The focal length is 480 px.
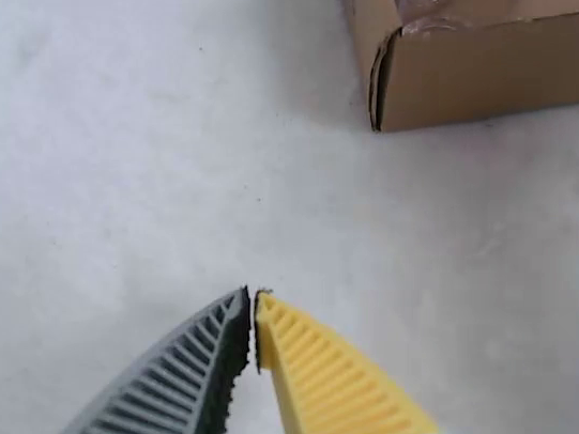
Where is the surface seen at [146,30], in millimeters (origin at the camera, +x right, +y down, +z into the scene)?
(-64, -83, 217)

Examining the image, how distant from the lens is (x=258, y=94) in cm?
19.9

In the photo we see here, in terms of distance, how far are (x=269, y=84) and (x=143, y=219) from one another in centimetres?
7.5

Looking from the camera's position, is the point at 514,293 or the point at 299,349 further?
the point at 514,293

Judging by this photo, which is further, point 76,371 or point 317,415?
point 76,371

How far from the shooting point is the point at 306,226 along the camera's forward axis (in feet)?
0.573

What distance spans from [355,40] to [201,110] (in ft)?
0.223

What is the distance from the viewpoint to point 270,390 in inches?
6.03

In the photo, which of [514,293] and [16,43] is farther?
[16,43]

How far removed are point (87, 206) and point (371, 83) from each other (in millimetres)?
115

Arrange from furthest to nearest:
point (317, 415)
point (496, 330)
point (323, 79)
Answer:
point (323, 79) → point (496, 330) → point (317, 415)

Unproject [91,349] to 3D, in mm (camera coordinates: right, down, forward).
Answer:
(-67, 45, 164)

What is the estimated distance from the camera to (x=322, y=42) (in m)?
0.206

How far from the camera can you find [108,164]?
19.2 centimetres

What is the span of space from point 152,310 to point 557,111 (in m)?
0.166

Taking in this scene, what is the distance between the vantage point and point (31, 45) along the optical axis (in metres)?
0.219

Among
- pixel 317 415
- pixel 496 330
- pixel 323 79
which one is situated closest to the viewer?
pixel 317 415

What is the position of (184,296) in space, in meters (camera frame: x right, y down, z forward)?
(-0.037, 0.028, 0.168)

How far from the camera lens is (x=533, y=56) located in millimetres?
153

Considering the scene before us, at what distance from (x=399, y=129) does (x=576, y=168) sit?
0.064m

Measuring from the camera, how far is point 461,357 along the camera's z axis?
15.3 cm

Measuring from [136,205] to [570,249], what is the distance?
0.155 m

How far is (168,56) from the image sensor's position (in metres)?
0.210
